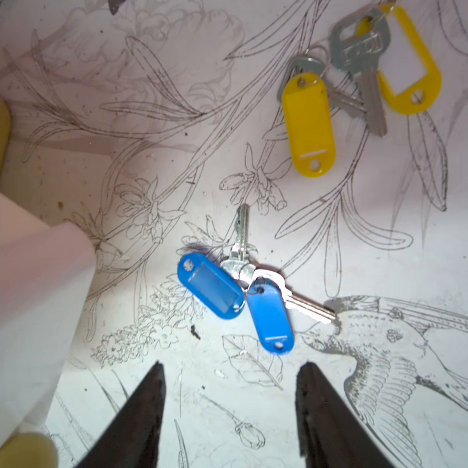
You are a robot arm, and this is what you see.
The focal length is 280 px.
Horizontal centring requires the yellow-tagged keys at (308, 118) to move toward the left.
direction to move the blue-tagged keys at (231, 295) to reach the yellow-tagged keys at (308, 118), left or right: right
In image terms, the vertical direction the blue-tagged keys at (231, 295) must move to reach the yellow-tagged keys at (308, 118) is up.
